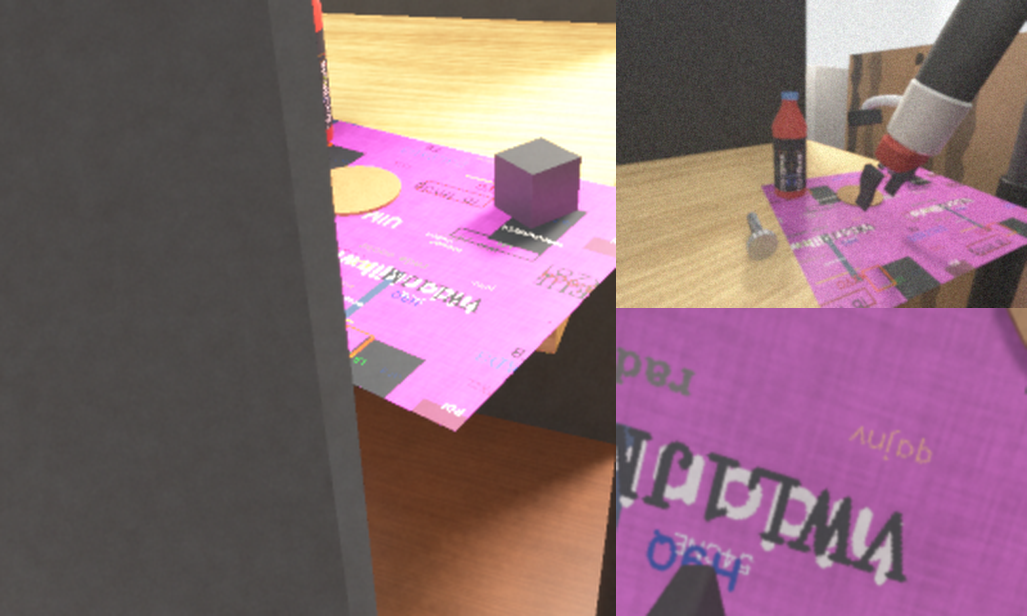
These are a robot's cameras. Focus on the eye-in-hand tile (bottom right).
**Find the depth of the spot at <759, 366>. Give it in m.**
0.160

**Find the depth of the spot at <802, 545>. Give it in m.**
0.160

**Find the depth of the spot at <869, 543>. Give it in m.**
0.157

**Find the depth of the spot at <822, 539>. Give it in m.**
0.159

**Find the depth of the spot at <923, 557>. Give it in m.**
0.155

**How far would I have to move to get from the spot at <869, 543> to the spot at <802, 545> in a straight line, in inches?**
0.7

